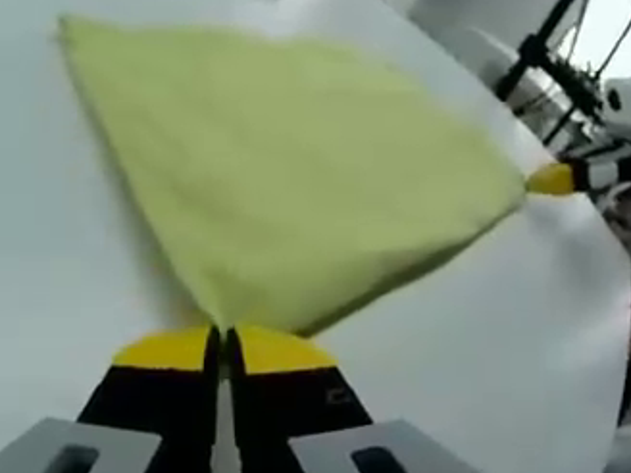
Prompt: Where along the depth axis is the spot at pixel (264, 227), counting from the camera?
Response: Around 17.2 centimeters.

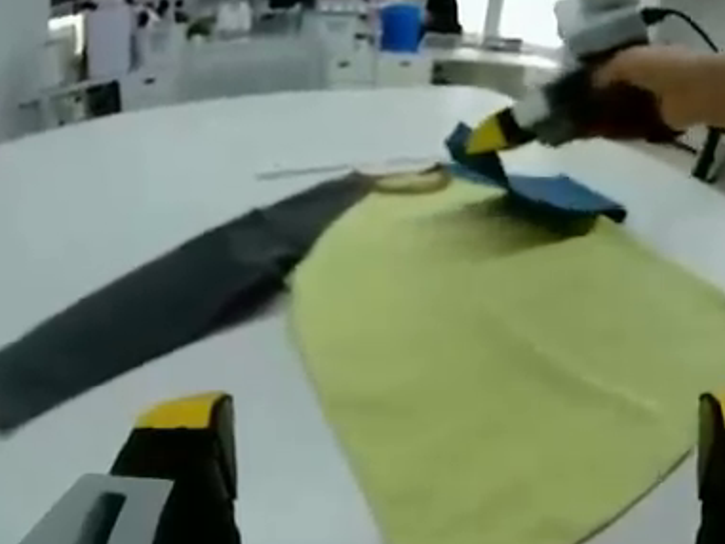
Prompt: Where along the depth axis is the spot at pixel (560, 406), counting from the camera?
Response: Around 20.9 centimeters.

